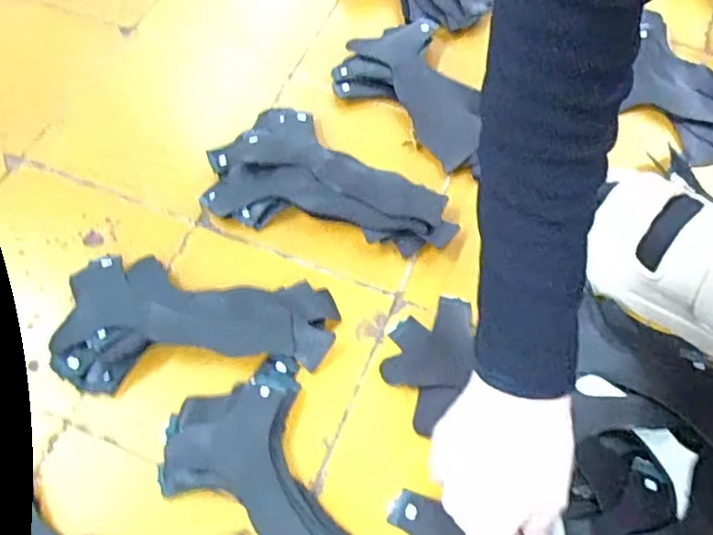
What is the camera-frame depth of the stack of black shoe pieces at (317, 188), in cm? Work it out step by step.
Opposite edges: (206, 157), (447, 201)
Real size parallel to the image plane ≈ 23.0 cm
Apparent size = √((447 − 206)² + (201 − 157)²) = 245 px
Focal length ≈ 630 px
Distance = focal length × real size / apparent size = 630 × 23.0 / 245 = 59.1 cm
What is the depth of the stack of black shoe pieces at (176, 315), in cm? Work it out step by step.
Opposite edges: (52, 335), (334, 335)
Real size parallel to the image plane ≈ 23.5 cm
Apparent size = 334 − 52 = 282 px
Distance = focal length × real size / apparent size = 630 × 23.5 / 282 = 52.5 cm
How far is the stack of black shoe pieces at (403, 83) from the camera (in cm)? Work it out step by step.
Opposite edges: (332, 72), (478, 174)
Real size parallel to the image plane ≈ 18.1 cm
Apparent size = √((478 − 332)² + (174 − 72)²) = 178 px
Distance = focal length × real size / apparent size = 630 × 18.1 / 178 = 64.1 cm
